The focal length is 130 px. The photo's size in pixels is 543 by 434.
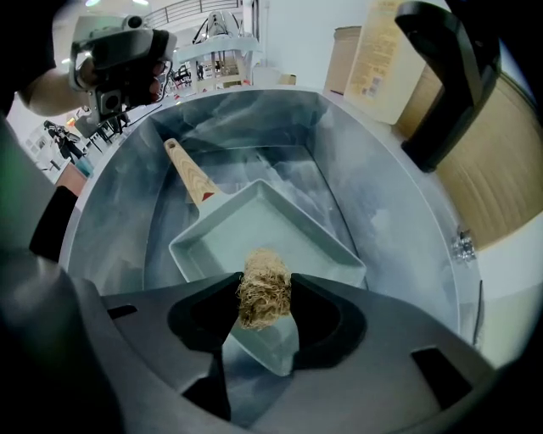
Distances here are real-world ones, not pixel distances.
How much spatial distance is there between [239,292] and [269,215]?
13.0cm

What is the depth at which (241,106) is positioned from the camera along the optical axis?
199 millimetres

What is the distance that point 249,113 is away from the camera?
215 millimetres

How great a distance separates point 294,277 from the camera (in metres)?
0.083

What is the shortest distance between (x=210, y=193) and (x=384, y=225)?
0.227 metres

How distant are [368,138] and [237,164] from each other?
234 mm

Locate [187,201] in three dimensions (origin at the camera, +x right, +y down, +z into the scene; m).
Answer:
(-0.145, -0.020, 0.202)

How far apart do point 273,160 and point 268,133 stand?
6.7 cm

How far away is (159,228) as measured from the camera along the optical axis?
0.574 feet

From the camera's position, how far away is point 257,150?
28.3 cm

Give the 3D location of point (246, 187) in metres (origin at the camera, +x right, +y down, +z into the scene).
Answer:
(-0.035, -0.036, 0.182)

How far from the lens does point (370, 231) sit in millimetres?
146

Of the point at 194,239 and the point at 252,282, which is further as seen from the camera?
the point at 194,239

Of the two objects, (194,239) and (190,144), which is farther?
(190,144)

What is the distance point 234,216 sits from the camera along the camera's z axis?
192 millimetres

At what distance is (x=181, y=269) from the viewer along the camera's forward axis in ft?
0.383

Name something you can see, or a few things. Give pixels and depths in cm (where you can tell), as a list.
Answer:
- wooden handle (191, 175): 16.5 cm
- tan fibre scrubber (264, 289): 8.1 cm
- steel sink (128, 195)
- black faucet (445, 75)
- pale green square pan (254, 229): 18.5 cm
